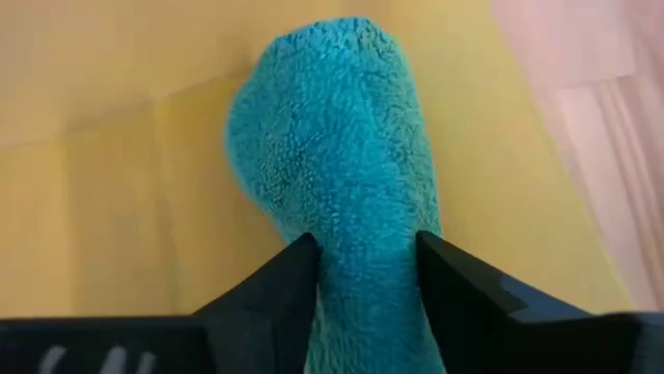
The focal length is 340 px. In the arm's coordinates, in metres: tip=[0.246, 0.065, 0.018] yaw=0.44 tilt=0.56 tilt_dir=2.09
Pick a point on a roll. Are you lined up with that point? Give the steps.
Roll: pixel (332, 156)
Spot straight below the gripper: (365, 245)
Gap right in the picture ≈ -0.011 m
Gap up in the picture ≈ 0.026 m
Picture right, in the arm's axes = (cos(yaw), sin(yaw)) = (cos(0.44), sin(0.44)) = (0.905, 0.426)
Picture up, in the arm's axes = (-sin(yaw), cos(yaw)) = (-0.426, 0.905)
Move = gap right × picture right + gap up × picture up = -0.011 × (0.905, 0.426) + 0.026 × (-0.426, 0.905) = (-0.021, 0.019) m
Goal = tip + move = (0.246, 0.065) + (-0.021, 0.019) = (0.225, 0.084) m
Length of the move = √((-0.021)² + 0.019²) = 0.028 m
Lined up (within 0.02 m)? 0.028 ≥ 0.02, so no
